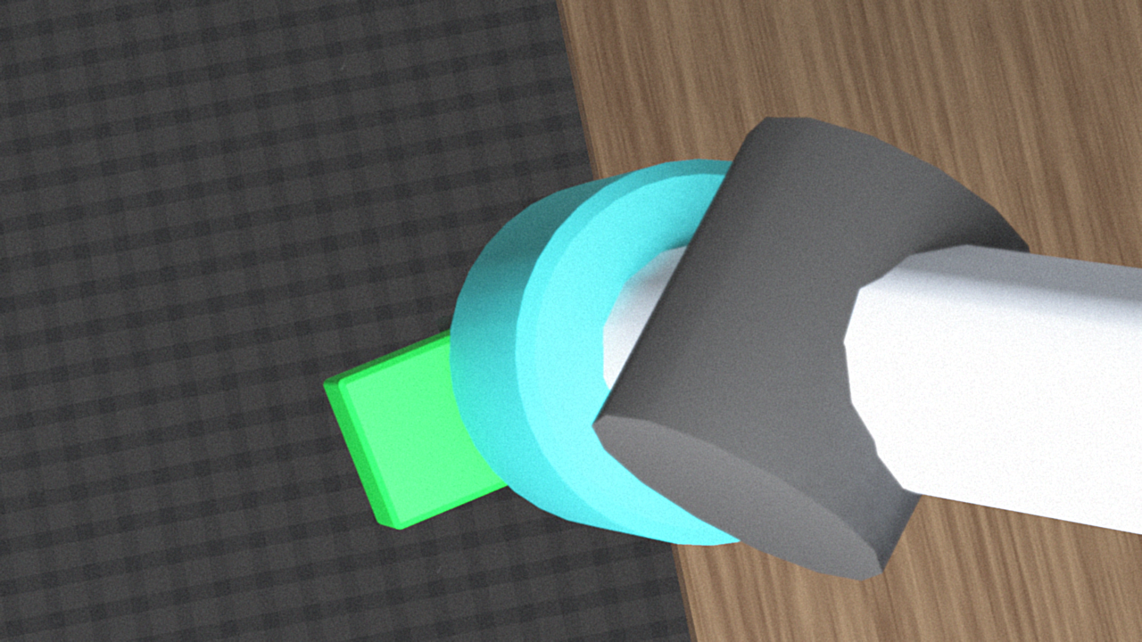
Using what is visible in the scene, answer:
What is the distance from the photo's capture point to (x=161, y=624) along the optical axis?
174.2cm

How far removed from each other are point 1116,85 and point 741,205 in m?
0.52

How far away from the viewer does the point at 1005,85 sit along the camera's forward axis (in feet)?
3.45

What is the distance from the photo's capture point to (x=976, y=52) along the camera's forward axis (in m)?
1.06

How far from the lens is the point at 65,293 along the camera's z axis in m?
1.79

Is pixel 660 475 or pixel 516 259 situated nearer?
pixel 660 475

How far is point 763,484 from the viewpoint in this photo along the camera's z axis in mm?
538

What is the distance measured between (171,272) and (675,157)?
0.79 m

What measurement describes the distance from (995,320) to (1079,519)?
3.4 centimetres

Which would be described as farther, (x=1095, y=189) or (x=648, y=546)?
(x=648, y=546)

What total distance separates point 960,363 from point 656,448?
0.06 metres

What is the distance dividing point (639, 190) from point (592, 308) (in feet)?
0.08

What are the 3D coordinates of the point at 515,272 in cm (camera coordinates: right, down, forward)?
(-1.1, -0.9, 64.5)

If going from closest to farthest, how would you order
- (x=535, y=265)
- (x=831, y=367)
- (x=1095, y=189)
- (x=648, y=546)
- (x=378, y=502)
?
1. (x=831, y=367)
2. (x=535, y=265)
3. (x=378, y=502)
4. (x=1095, y=189)
5. (x=648, y=546)

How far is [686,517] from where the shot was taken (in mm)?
630

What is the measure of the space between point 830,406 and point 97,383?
1.28 m

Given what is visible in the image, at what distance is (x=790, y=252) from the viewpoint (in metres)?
0.54

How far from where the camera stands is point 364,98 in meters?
1.82

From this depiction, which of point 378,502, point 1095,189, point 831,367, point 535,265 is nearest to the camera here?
point 831,367

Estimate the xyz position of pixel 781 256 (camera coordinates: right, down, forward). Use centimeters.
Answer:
(3.3, -1.0, 54.2)

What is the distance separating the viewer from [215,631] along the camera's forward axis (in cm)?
174.0

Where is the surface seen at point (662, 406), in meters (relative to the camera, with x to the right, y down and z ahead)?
(0.014, 0.013, 0.538)

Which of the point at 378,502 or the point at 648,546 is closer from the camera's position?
the point at 378,502
